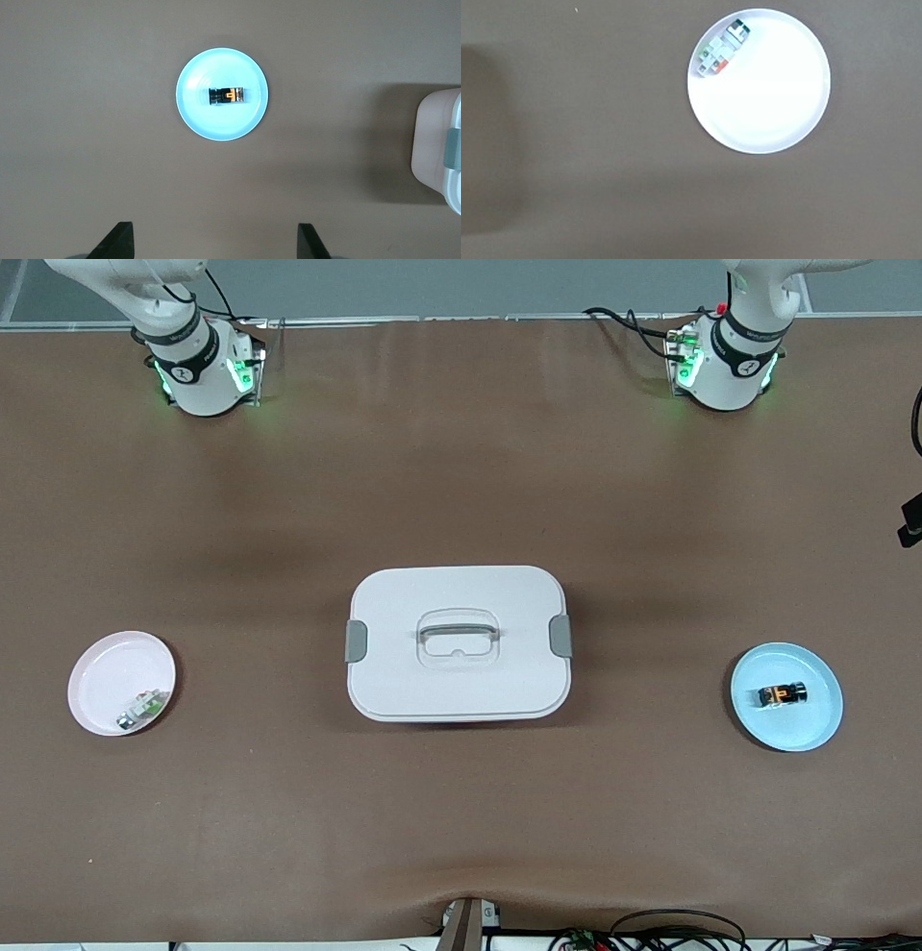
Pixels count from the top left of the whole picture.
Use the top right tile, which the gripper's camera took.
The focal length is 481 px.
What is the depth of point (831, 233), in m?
0.666
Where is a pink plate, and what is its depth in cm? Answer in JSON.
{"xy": [777, 115], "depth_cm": 64.0}
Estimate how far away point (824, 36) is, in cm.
62.5
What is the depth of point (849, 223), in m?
0.664
